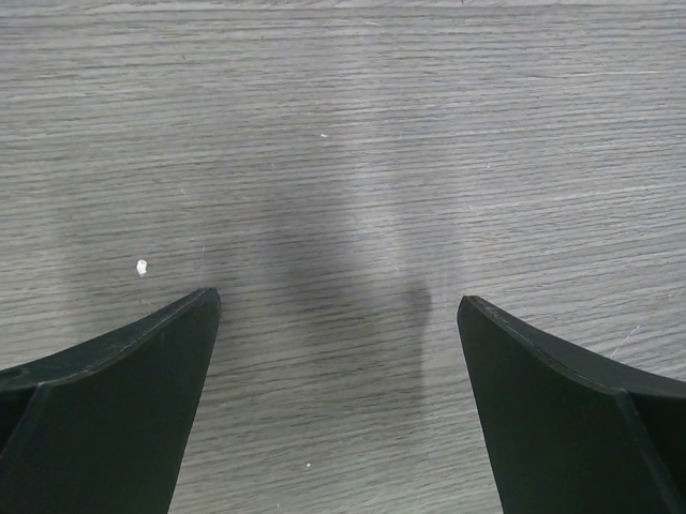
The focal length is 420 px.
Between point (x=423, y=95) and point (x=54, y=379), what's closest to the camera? Point (x=54, y=379).
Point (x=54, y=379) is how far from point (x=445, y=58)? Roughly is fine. 17 cm.
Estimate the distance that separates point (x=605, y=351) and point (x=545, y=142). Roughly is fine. 10 cm.
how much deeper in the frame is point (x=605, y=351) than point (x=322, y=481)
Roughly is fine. 3 cm.
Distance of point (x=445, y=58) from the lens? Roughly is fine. 17 cm.
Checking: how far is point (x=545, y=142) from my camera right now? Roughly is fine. 18 cm.
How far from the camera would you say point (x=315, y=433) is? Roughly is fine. 16 cm.
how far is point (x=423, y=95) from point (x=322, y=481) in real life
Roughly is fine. 16 cm.
